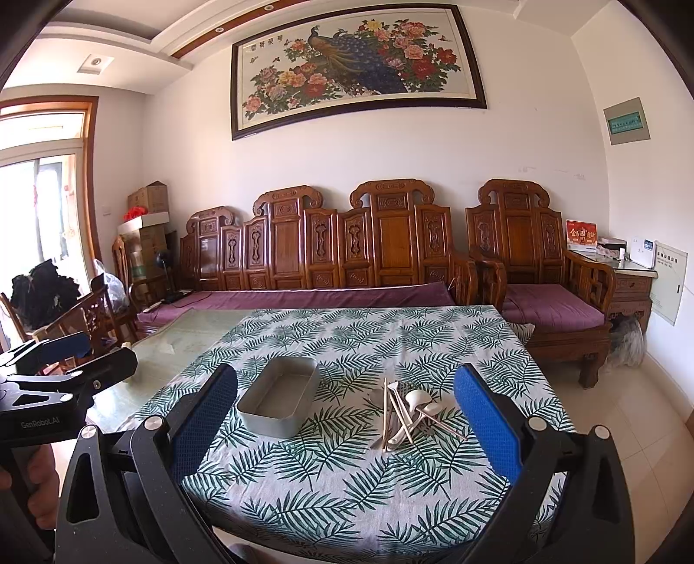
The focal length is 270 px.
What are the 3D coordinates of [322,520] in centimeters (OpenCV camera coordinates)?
(-3.2, 31.4, 26.8)

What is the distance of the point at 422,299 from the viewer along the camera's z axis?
1.320 meters

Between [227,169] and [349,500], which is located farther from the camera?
[227,169]

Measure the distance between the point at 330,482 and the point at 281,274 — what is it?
5.058 feet

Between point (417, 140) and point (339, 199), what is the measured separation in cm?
63.9

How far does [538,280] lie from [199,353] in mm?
1807

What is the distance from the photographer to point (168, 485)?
4.2 centimetres

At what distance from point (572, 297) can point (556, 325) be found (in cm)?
38.0

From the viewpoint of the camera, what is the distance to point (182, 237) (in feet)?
6.435

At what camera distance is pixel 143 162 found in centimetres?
188.5

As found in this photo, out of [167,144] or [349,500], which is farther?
[167,144]

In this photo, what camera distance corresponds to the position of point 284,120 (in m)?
1.551

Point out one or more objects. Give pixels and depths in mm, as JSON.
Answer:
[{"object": "empty grey metal tray", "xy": [280, 401], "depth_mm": 537}, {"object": "armchair", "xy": [542, 295], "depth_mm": 1137}, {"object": "leaf-patterned tablecloth", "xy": [347, 477], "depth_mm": 344}]

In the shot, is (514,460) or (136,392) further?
(136,392)

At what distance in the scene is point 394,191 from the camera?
1529 millimetres

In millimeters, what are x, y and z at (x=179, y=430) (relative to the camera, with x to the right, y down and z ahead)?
(-54, 45, 66)

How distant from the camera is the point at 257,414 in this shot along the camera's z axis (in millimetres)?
497

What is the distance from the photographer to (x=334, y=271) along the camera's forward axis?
1.673m
